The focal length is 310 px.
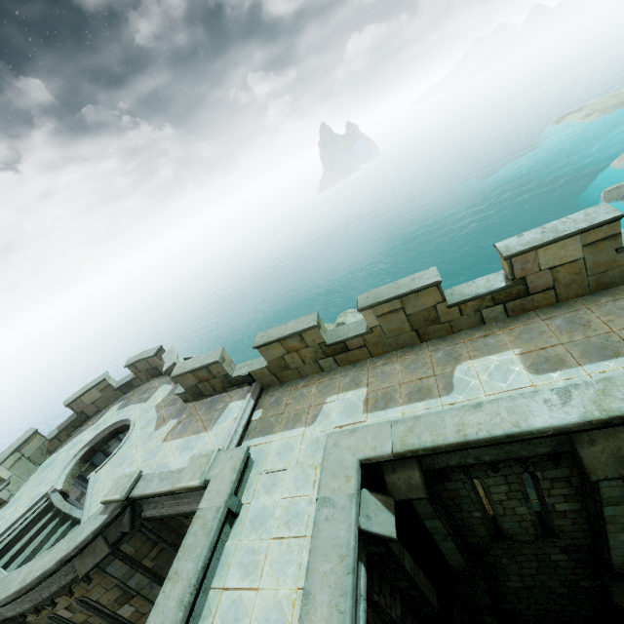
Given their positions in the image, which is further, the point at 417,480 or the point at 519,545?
the point at 519,545

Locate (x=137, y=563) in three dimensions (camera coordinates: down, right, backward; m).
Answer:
(7.85, -5.44, -9.75)

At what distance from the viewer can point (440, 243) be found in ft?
224

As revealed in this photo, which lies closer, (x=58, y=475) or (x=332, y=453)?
(x=332, y=453)

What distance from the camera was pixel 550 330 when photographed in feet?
24.1

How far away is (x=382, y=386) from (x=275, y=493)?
3767mm

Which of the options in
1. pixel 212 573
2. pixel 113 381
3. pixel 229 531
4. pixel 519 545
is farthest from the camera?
pixel 113 381

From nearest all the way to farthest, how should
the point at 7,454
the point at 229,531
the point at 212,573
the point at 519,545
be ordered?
the point at 212,573
the point at 229,531
the point at 519,545
the point at 7,454

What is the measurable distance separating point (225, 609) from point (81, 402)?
1478 cm

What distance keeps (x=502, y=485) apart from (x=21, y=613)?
13.7m

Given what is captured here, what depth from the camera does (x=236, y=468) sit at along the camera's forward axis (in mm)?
7840

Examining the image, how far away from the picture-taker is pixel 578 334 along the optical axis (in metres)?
6.87

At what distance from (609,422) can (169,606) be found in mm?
8149

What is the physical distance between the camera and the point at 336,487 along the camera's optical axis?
6.02m

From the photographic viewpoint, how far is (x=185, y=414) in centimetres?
1191

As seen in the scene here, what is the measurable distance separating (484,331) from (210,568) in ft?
27.5

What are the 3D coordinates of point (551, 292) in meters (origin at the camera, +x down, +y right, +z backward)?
(-0.50, 5.96, -7.77)

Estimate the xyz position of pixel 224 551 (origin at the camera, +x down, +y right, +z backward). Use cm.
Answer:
(518, -189, -675)

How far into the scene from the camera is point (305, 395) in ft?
32.3

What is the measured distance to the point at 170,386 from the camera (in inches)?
589

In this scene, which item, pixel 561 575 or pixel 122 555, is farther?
pixel 122 555

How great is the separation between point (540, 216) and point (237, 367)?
65111 millimetres

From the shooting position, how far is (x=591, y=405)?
16.5 ft
